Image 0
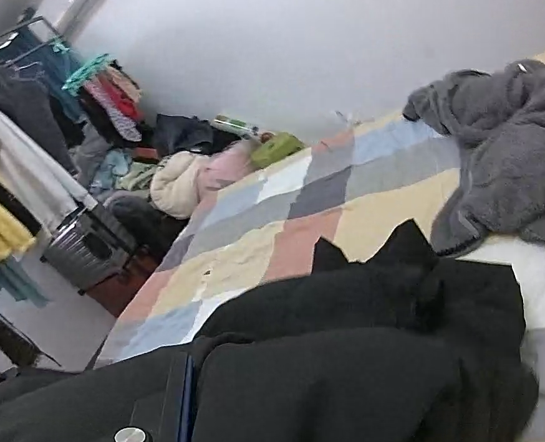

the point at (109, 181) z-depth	2.3 m
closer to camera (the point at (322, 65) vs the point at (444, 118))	the point at (444, 118)
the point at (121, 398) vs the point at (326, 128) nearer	the point at (121, 398)
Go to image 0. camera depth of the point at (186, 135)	2.2 m
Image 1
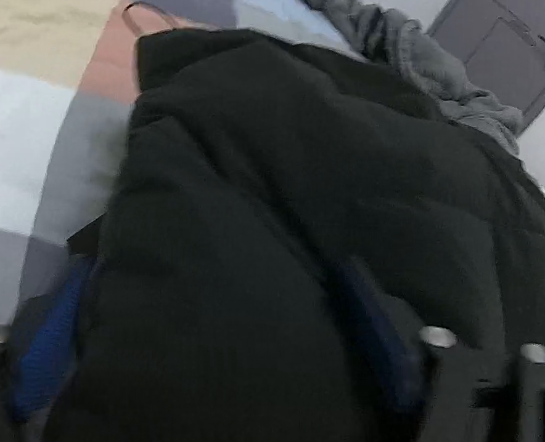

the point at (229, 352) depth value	0.1 m
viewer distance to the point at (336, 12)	0.7 m
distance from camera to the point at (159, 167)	0.1 m
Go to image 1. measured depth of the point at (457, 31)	1.7 m
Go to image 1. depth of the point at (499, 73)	1.5 m
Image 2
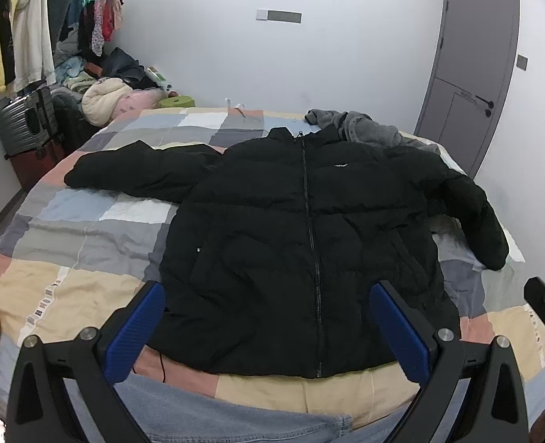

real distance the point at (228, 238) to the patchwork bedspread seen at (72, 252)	0.4 m
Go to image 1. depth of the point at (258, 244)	0.1 m
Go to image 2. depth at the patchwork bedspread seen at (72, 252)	0.4 m
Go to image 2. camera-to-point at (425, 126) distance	1.7 m
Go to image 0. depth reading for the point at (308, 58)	1.9 m
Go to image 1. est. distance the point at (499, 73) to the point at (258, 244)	1.9 m
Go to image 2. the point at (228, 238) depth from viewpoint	0.4 m
